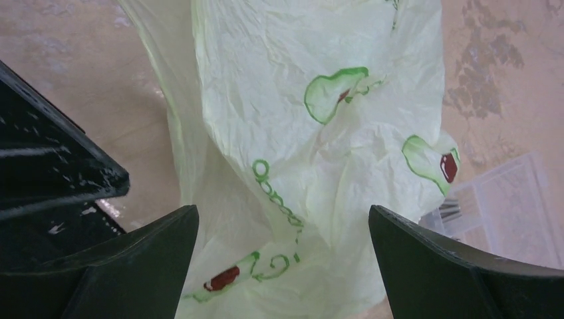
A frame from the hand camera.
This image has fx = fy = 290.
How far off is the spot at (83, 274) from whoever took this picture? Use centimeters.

Approx. 6.2 cm.

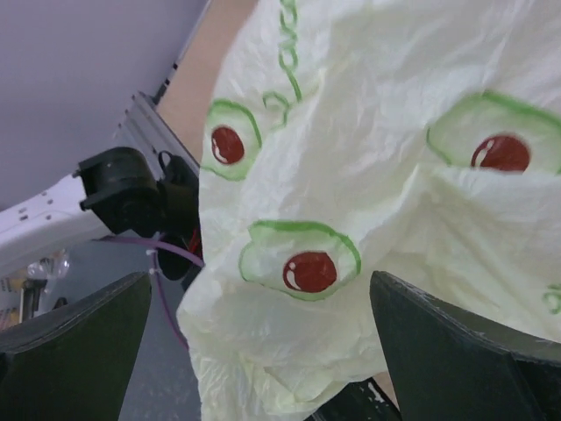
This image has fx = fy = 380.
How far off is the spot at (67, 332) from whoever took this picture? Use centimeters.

Approx. 8.0 cm.

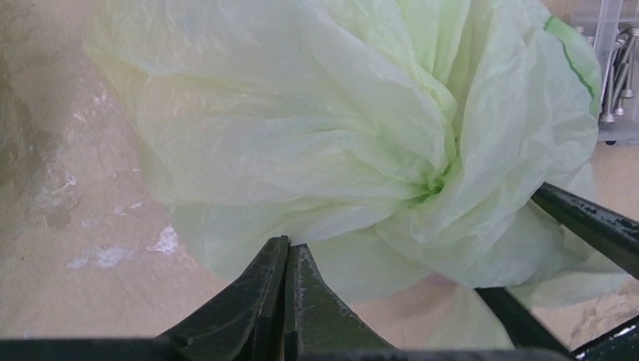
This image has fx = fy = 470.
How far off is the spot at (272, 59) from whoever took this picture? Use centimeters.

Approx. 13.9 cm.

